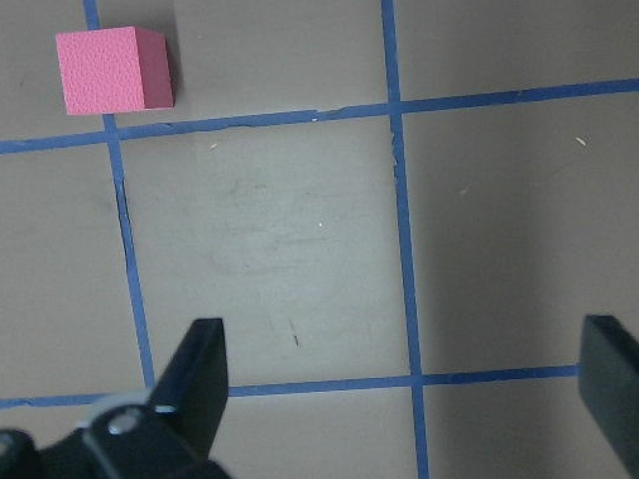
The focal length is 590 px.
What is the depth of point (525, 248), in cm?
49.4
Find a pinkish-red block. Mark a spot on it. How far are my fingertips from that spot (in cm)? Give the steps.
Where the fingertips would meet: at (402, 326), depth ≈ 15.9 cm
Pinkish-red block: at (115, 71), depth ≈ 43.3 cm
Forward = object depth - fingertip depth = 43.3 - 15.9 = 27.4 cm
Right of the fingertips ≈ -19.1 cm
Down from the fingertips ≈ -12.0 cm
Total distance = sqrt(forward^2 + right^2 + down^2) = sqrt(27.4^2 + (-19.1)^2 + (-12.0)^2) = 35.5 cm
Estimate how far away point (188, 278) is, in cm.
51.7
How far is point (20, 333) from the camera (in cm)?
53.5
